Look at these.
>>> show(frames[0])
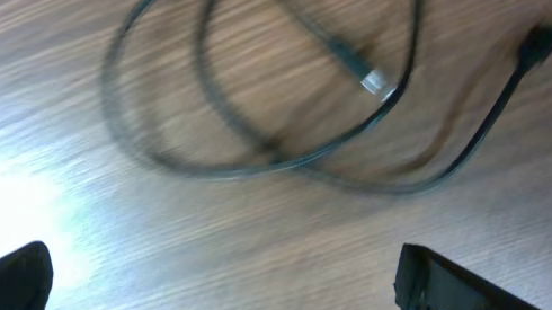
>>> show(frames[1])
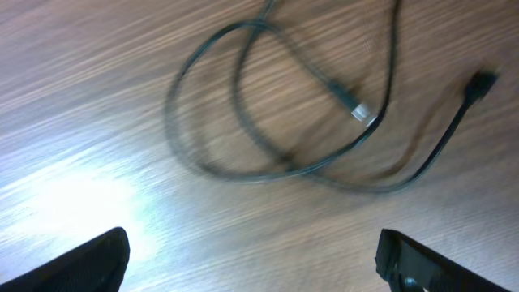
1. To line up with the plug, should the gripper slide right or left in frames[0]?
Right.
